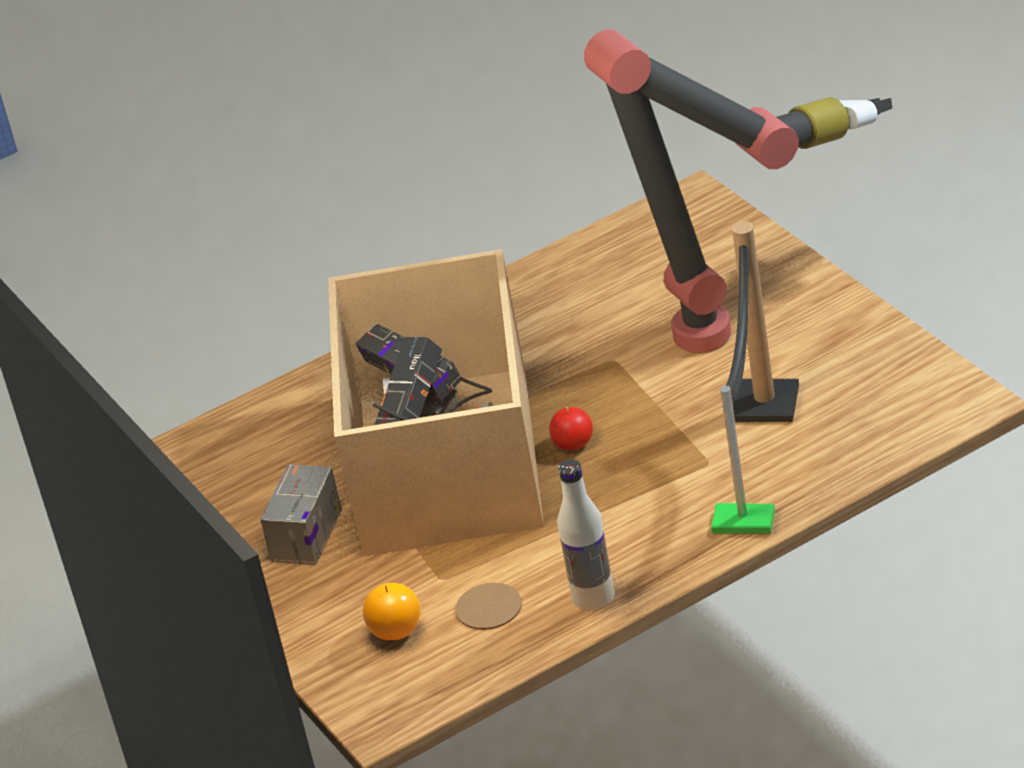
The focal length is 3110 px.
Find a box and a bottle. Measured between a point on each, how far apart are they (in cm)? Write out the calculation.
Box: pixel (301, 514), depth ≈ 438.0 cm
Bottle: pixel (583, 542), depth ≈ 417.7 cm
Difference in the image plane ≈ 39.3 cm
Depth difference = 438.0 - 417.7 = 20.3 cm
Distance = sqrt(difference in the image plane^2 + depth difference^2) = sqrt(39.3^2 + 20.3^2) = 44.2 cm
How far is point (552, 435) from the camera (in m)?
4.509
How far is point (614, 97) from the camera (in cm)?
438.0
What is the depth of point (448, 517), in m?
4.381
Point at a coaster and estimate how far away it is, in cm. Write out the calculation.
Position in the image: (488, 606)
Edges: (456, 614), (520, 598)
Span in pixels = sqrt((520 - 456)^2 + (614 - 598)^2) = 66 px
Real span ≈ 9.1 cm
Depth = focal length * real span / span in pixels = 3110 * 9.1 / 66 = 428.8 cm
